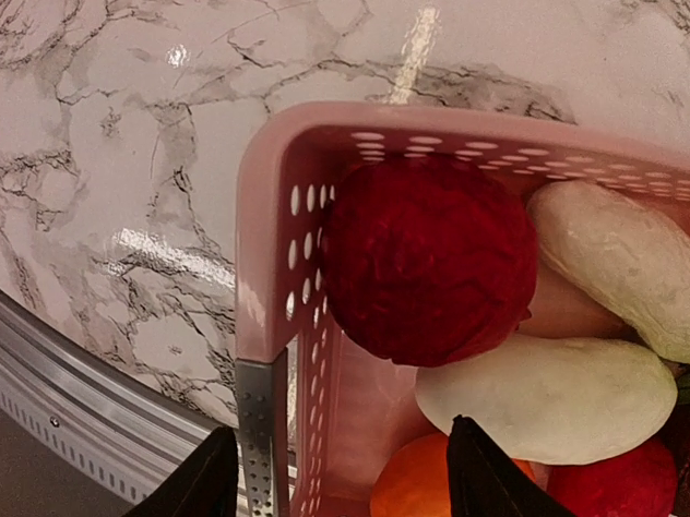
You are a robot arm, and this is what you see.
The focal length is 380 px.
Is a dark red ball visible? yes
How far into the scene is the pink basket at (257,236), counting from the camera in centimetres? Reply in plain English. 8.8 cm from the camera.
